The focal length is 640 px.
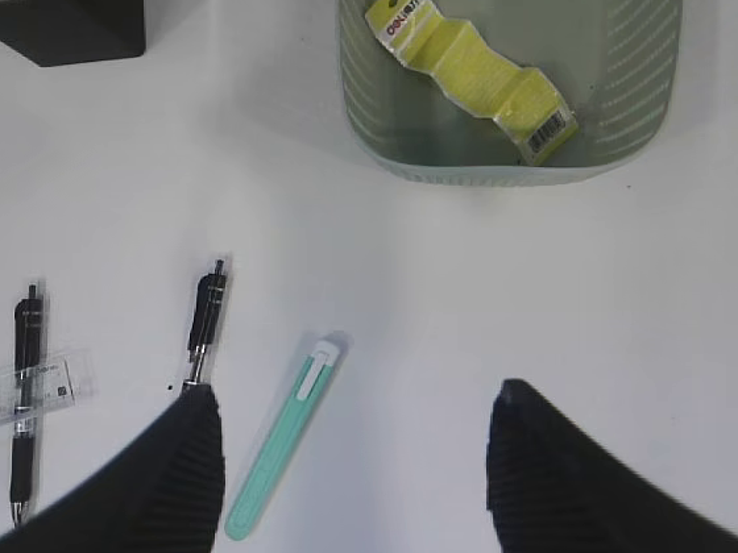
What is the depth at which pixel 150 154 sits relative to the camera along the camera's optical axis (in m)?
0.407

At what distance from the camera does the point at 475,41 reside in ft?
1.233

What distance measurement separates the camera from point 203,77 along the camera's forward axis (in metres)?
0.406

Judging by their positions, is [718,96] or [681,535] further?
[718,96]

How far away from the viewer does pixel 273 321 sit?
0.391m

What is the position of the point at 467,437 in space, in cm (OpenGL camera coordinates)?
(5.6, -9.3, -37.5)

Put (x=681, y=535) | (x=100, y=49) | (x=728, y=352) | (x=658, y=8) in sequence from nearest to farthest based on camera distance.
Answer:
1. (x=681, y=535)
2. (x=658, y=8)
3. (x=728, y=352)
4. (x=100, y=49)

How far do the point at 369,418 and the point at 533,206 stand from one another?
0.157 metres

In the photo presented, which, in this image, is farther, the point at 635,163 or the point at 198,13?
the point at 198,13

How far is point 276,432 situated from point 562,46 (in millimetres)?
280

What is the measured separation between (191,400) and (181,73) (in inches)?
13.69

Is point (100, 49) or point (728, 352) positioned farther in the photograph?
point (100, 49)

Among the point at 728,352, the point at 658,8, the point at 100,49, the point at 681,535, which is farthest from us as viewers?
the point at 100,49

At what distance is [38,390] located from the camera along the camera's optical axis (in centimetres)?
39.4

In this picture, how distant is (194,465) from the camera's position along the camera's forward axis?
0.329 feet

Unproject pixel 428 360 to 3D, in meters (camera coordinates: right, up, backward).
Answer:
(0.035, -0.049, -0.380)

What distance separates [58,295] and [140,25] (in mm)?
178

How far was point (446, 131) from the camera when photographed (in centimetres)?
38.6

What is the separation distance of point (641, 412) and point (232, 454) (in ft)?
0.775

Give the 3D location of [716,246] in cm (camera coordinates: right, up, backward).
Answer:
(19.3, 1.7, -36.7)

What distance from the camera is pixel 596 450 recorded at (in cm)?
9.2

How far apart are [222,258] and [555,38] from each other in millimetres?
238

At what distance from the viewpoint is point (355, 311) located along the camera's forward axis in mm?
386
